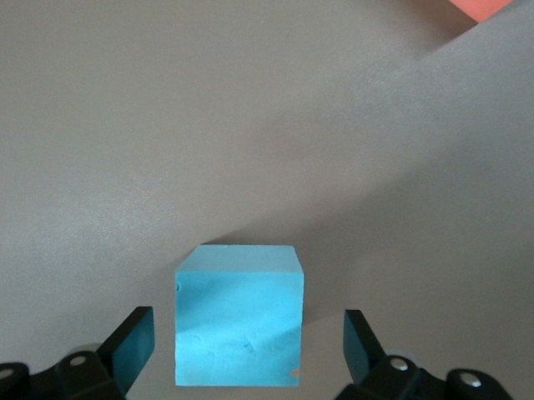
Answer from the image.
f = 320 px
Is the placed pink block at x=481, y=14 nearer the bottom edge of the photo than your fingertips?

No.

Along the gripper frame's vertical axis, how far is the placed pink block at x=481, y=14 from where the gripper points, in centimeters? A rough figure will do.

The gripper should go 17 centimeters up.

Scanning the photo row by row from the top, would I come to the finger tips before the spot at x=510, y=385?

Yes.

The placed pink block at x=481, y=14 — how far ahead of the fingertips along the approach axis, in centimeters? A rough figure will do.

Around 4 centimeters forward.

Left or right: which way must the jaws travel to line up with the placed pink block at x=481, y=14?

Going by the photo, right.

